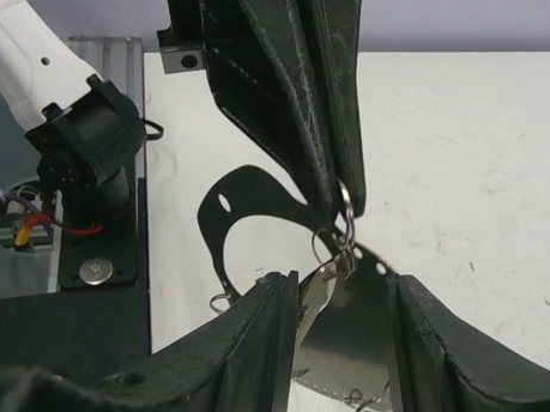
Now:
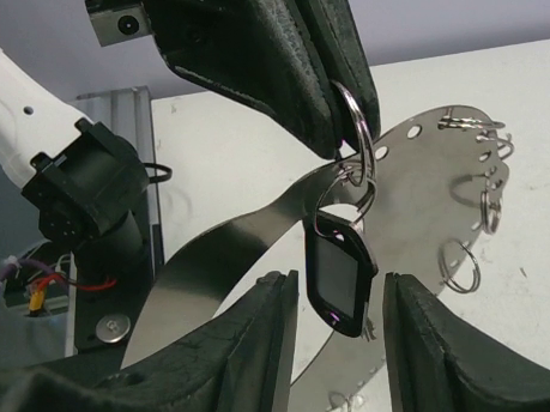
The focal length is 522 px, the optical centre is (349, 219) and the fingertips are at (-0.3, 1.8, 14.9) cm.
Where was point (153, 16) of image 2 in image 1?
[210, 60]
